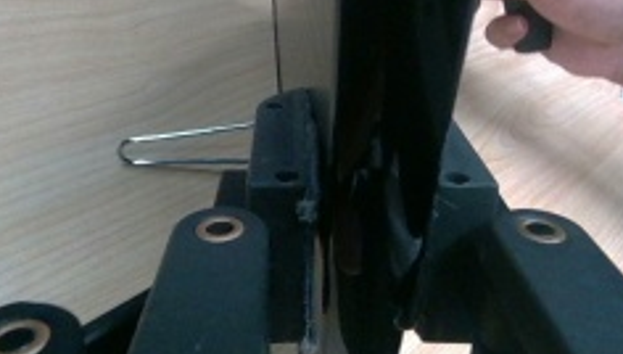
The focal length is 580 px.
- How far off is the point at x=397, y=233 from whoever took this picture?
1: 77 mm 2: 21 mm 3: 11 mm 4: 40 mm
- 1: 77 mm
- Which would the camera see as farther away: the point at x=568, y=59 or the point at x=207, y=252?
1: the point at x=568, y=59 2: the point at x=207, y=252
- 1: the point at x=568, y=59
- What's the range from the camera to the point at x=566, y=202?
1: 1242 mm 2: 641 mm 3: 331 mm
- 3: 331 mm
- Estimate how far from the lens the point at x=85, y=109 is.
1: 125 mm 2: 261 mm
- 2: 261 mm
- Would you say the point at x=399, y=14 is behind the point at x=162, y=19, depth-wise, from the camera's view?
1: Yes 2: No
- 2: No
